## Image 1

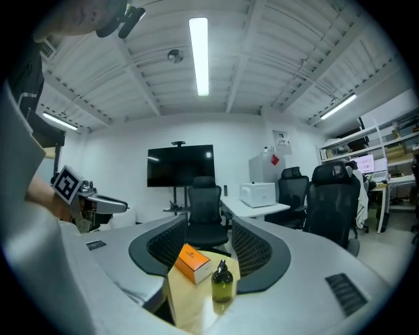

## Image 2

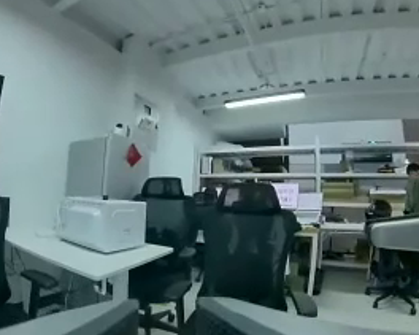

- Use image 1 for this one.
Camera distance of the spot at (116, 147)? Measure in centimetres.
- 268 cm
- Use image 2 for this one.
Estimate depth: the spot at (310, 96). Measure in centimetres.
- 553 cm
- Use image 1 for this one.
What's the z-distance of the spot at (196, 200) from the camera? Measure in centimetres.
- 176 cm
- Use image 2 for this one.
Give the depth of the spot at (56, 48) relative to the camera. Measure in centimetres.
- 235 cm
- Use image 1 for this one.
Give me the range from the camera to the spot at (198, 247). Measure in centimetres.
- 110 cm
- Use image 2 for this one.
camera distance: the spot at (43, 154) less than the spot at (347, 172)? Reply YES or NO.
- YES
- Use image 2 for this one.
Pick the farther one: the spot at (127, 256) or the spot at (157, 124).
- the spot at (157, 124)
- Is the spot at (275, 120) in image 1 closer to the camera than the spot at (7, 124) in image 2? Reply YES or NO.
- NO
